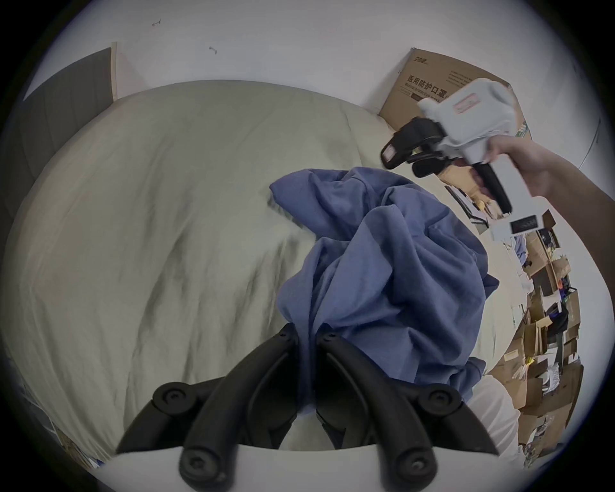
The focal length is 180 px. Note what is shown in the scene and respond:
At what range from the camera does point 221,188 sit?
19.9 cm

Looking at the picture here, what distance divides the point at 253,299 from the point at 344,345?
9.6cm

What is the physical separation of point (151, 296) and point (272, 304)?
4.44 inches

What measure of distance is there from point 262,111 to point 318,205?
0.354m

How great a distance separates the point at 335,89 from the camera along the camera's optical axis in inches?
27.39

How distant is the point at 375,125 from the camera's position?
1.931 ft

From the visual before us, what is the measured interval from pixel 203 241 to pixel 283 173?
0.147 m

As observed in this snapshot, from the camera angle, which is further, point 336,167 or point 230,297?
point 336,167

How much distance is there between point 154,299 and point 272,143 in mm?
287

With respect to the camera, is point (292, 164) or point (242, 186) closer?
point (242, 186)

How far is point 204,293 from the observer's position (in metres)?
0.137

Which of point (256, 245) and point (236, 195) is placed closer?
point (256, 245)

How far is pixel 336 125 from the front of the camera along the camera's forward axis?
1.403 feet

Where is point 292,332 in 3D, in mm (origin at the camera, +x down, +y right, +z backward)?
(47, -8, -92)

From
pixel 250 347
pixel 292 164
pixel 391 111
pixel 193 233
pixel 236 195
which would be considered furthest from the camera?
pixel 391 111

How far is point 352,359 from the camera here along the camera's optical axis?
67 millimetres

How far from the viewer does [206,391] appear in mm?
48

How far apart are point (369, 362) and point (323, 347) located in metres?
0.023

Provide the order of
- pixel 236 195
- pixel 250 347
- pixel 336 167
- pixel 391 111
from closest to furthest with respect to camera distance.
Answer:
pixel 250 347 → pixel 236 195 → pixel 336 167 → pixel 391 111

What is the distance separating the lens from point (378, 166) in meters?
0.355

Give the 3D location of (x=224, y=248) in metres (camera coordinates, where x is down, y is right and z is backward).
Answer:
(0.001, -0.081, -0.164)

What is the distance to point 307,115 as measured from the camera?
416 millimetres

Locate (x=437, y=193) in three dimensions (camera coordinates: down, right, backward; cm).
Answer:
(-15.1, 36.5, -41.7)
